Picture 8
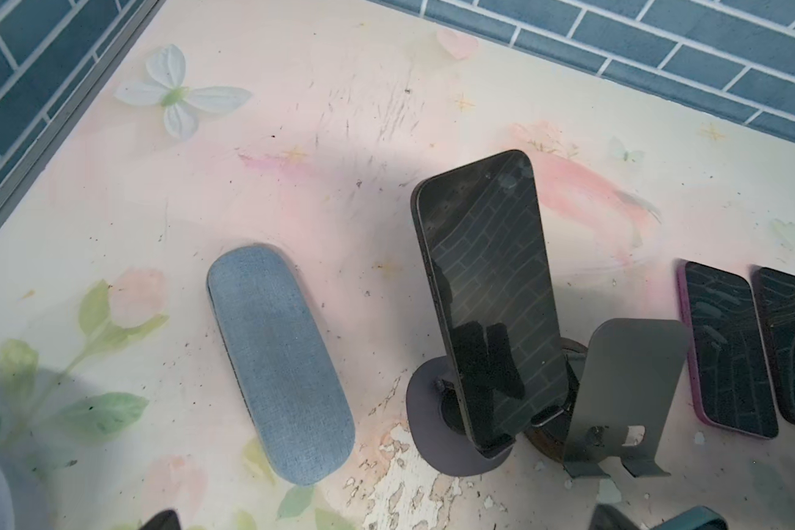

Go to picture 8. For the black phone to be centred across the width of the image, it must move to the left.
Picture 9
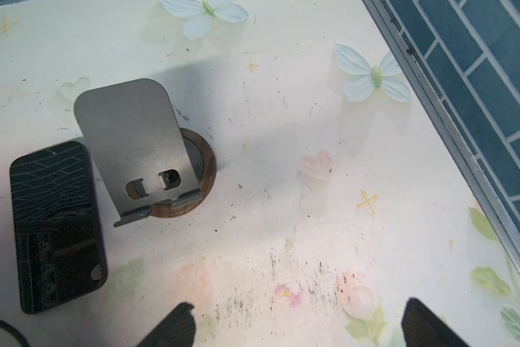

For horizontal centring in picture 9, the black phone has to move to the right.
